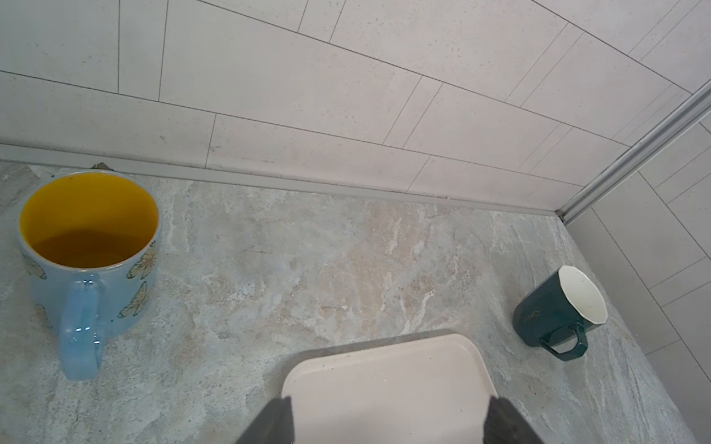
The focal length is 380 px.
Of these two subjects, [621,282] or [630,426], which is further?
[621,282]

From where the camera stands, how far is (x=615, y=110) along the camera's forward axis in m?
0.645

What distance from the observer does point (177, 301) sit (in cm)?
40.2

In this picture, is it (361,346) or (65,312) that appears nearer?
(65,312)

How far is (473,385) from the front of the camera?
1.585 ft

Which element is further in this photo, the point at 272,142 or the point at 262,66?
the point at 272,142

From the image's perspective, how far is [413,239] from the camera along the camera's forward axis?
596mm

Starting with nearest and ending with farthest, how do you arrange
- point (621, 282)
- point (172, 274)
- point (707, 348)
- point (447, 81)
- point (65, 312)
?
point (65, 312)
point (172, 274)
point (447, 81)
point (707, 348)
point (621, 282)

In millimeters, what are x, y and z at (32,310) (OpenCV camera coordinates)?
(-271, 68, 351)

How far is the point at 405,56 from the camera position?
1.533ft

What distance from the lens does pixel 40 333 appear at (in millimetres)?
344

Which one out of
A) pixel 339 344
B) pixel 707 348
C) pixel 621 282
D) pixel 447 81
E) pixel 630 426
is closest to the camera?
pixel 339 344

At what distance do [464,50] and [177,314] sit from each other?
0.441 meters

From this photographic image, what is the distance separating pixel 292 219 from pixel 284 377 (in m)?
0.190

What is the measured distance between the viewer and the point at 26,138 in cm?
44.3

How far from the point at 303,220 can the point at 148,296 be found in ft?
0.687

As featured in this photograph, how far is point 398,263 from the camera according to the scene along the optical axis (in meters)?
0.552

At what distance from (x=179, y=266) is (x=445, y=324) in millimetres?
339

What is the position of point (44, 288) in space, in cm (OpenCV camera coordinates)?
(-21.4, 4.2, 28.7)

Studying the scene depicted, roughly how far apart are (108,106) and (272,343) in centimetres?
30.1

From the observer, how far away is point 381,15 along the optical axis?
419 millimetres

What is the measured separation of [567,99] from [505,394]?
44.3cm

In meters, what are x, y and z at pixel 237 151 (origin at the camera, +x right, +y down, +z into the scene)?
(-0.159, -0.091, 0.528)
